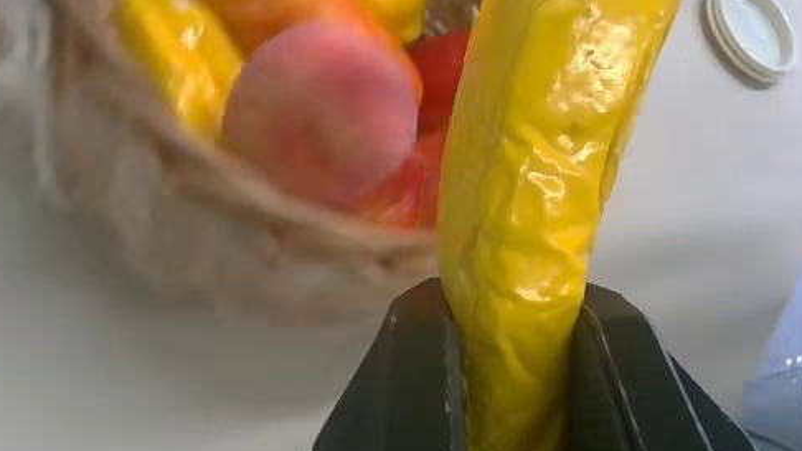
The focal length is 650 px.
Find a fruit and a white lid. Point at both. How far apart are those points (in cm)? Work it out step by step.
Fruit: at (320, 106), depth ~ 19.4 cm
White lid: at (750, 25), depth ~ 44.6 cm
Offset across the image ~ 27.9 cm
Depth offset = 44.6 - 19.4 = 25.2 cm
Straight-line distance = sqrt(offset across the image**2 + depth offset**2) = sqrt(27.9**2 + 25.2**2) = 37.6 cm
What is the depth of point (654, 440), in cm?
6.2
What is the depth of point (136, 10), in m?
0.228
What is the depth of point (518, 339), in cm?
7.5
